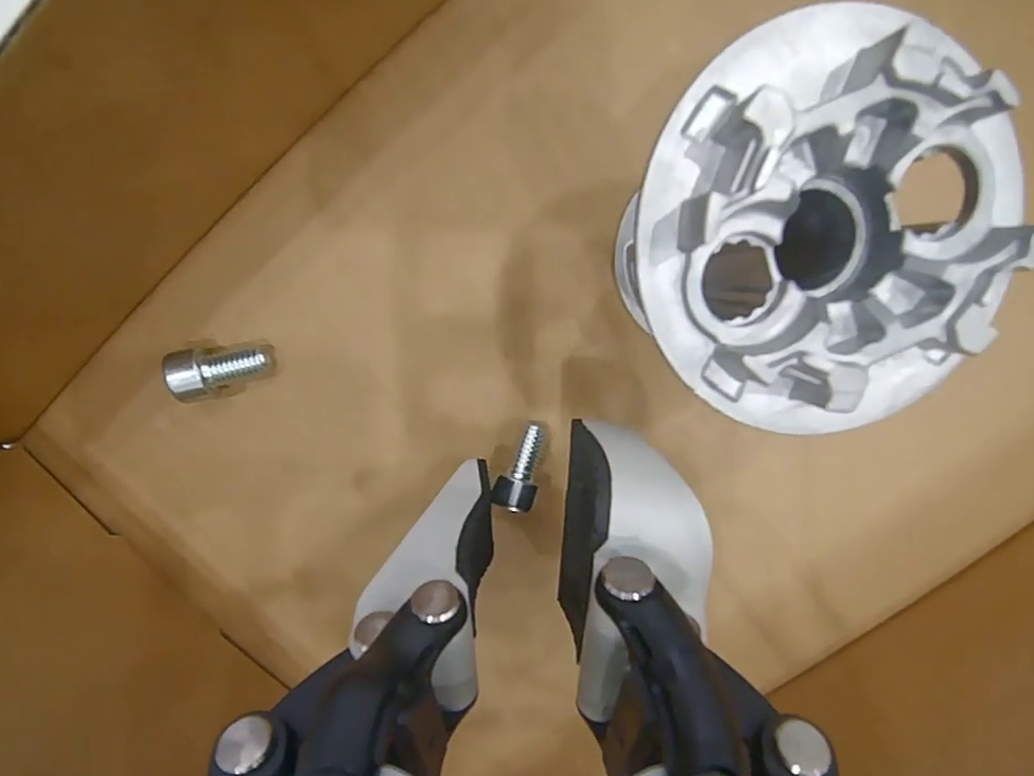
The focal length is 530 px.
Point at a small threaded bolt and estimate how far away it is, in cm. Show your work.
Location: (195, 375)
Endpoints: (163, 377), (275, 366)
Size in the image = sqrt((275 - 163)^2 + (377 - 366)^2) = 113 px
Physical size: about 2.5 cm
Distance = focal length * physical size / size in the image = 530 * 2.5 / 113 = 11.7 cm
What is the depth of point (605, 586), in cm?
8.5
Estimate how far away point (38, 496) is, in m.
0.130
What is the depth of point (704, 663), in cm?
7.4
